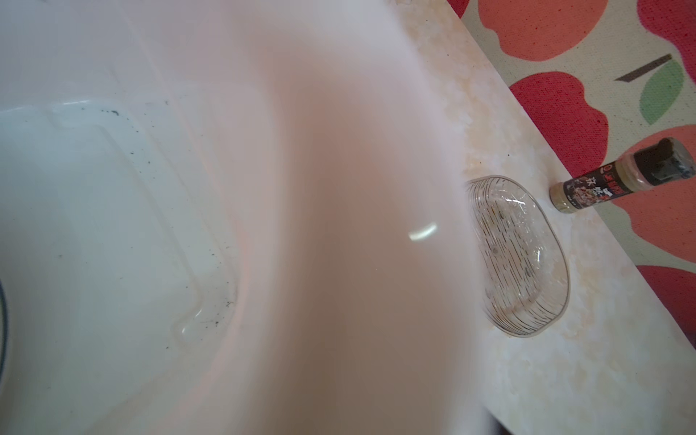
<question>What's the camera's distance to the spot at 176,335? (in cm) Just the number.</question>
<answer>15.2</answer>
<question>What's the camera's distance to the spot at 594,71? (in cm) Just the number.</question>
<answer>34.1</answer>
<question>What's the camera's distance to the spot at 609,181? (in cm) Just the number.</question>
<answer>26.8</answer>
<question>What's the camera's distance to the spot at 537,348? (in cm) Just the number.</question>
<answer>24.0</answer>
